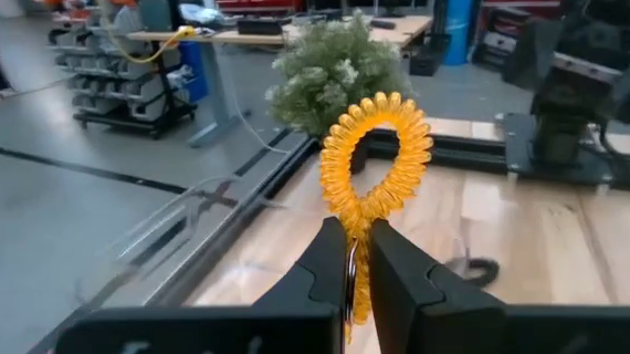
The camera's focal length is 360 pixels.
Distance of the point at 19,149 from the lens?
roughly 2.67 meters
Looking at this photo, what's the depth of the point at 168,18?
roughly 2.09 meters
The point at 251,58 vs the point at 610,155: is the first one farther from the camera?
yes
The point at 55,1 is how far from the camera?
roughly 2.36 meters
Say the depth of the point at 601,222.
roughly 0.41 meters
How far is the point at 196,38 from where the picture was taken?
roughly 2.04 meters
The point at 601,222 to the point at 251,58, how far?
roughly 4.27 meters
